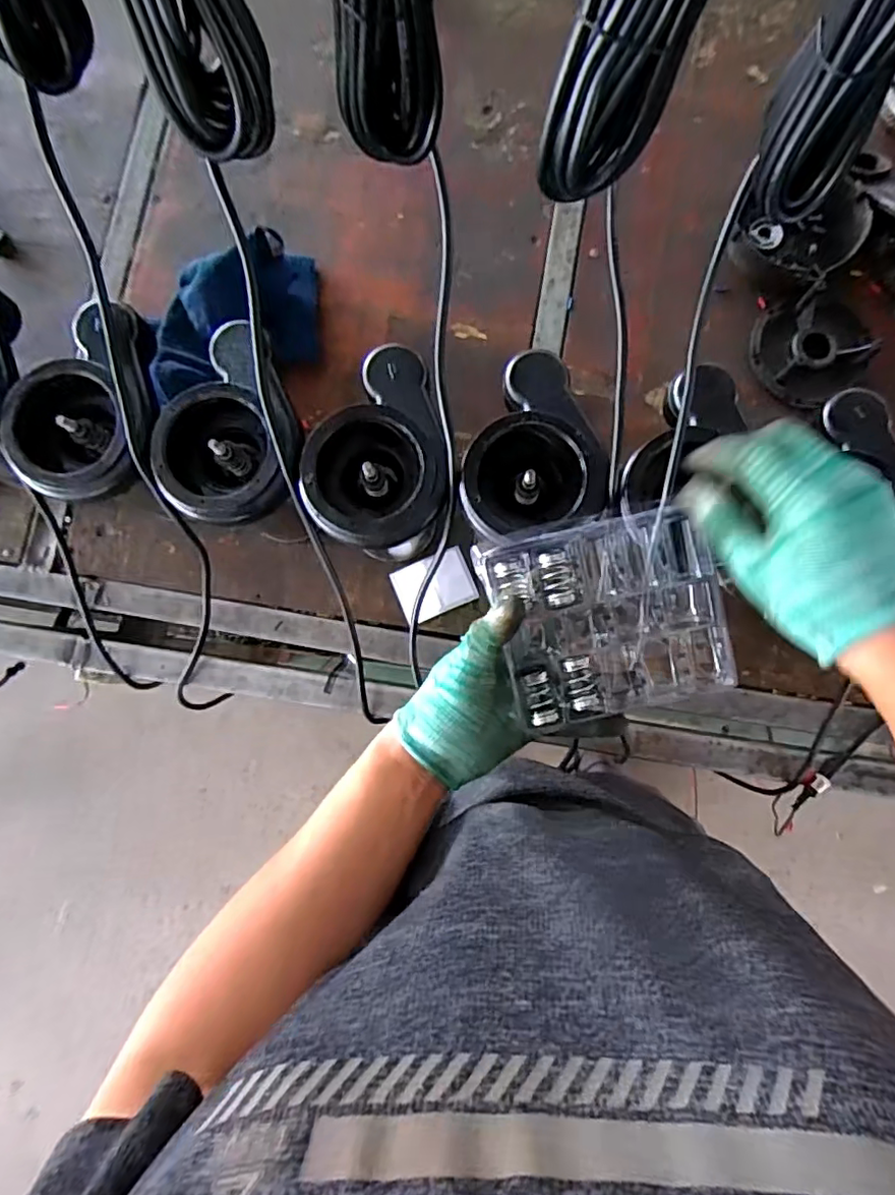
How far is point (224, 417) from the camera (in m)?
0.476
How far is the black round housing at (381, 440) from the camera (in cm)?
50.1
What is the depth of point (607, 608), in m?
0.401
